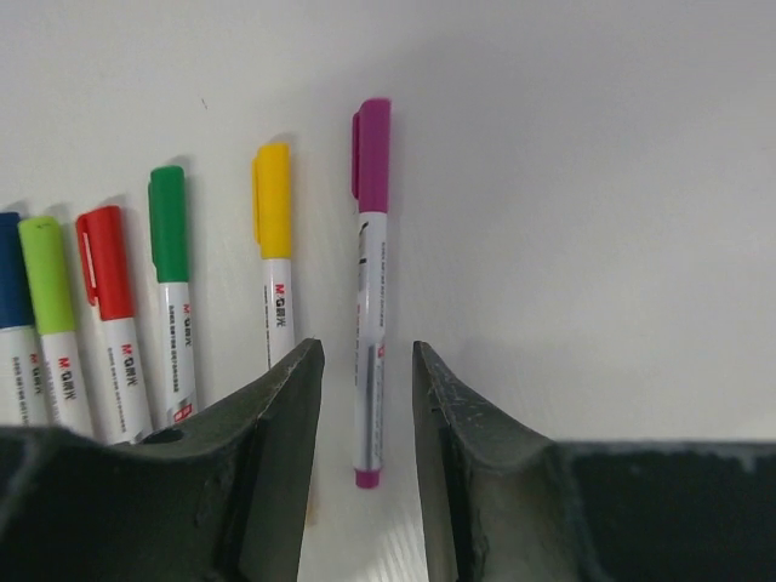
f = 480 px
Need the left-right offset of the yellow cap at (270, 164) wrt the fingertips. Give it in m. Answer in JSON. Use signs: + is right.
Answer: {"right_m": -0.04}
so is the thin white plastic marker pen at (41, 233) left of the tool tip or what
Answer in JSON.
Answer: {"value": true}
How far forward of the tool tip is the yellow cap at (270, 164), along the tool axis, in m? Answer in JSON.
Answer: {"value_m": 0.06}
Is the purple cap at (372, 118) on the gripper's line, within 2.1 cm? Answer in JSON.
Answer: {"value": false}
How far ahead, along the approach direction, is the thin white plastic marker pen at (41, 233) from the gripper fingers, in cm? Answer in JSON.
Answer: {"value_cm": 4}
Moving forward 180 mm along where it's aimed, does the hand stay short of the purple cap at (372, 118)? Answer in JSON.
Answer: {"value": false}
